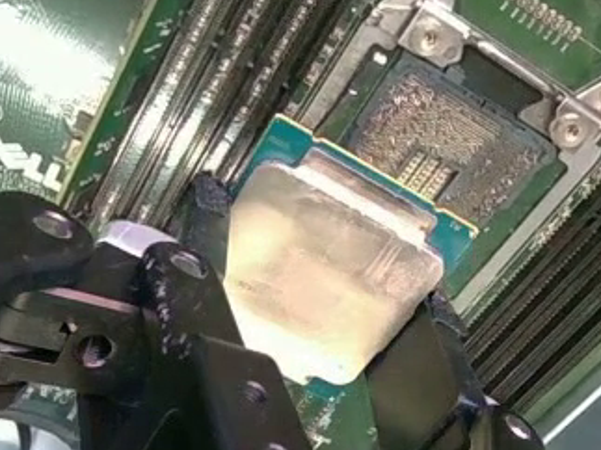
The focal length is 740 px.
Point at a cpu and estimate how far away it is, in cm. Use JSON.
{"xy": [326, 246], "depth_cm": 14.0}
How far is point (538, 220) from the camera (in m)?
0.211
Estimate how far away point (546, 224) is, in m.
0.212
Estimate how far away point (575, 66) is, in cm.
18.7
